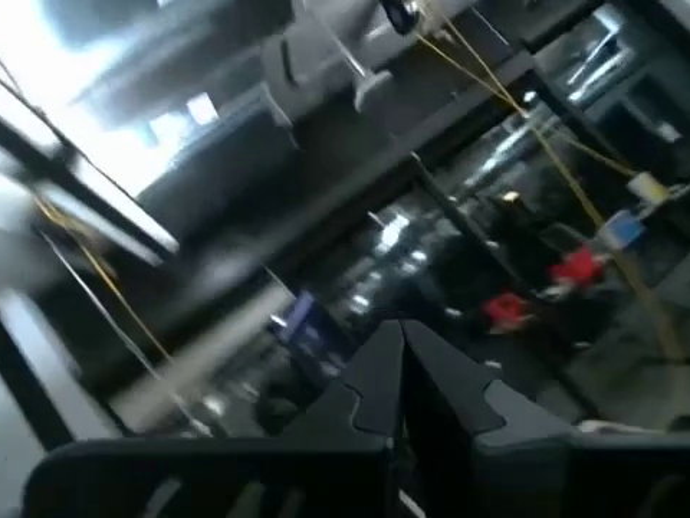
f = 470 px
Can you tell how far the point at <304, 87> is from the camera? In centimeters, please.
I'd say 341.8 cm.
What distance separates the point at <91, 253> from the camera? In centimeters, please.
The camera is 340.8 cm from the point at <91, 253>.
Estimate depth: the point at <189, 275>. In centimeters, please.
Somewhere near 345.9 cm.
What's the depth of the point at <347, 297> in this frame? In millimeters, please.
That's 3788 mm.
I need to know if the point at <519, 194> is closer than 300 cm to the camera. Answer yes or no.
No
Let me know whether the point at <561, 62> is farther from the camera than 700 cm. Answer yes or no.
No
